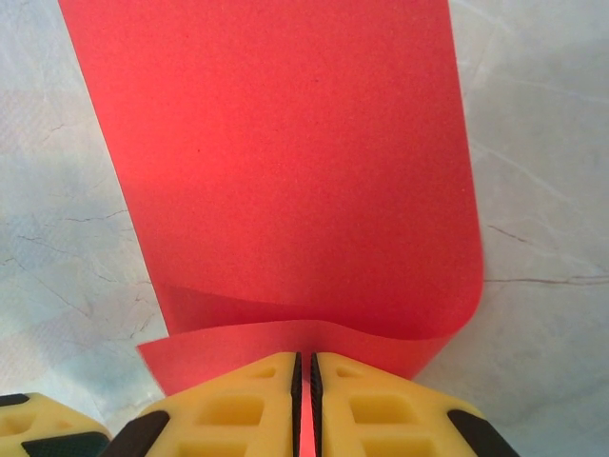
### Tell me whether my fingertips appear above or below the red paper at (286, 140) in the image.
below

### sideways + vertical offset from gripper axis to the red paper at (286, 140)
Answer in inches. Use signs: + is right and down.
(-0.2, -2.1)

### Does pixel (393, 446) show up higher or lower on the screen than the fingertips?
lower

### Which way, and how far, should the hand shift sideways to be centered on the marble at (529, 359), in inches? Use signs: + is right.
1.7

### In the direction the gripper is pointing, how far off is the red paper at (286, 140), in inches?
0.7

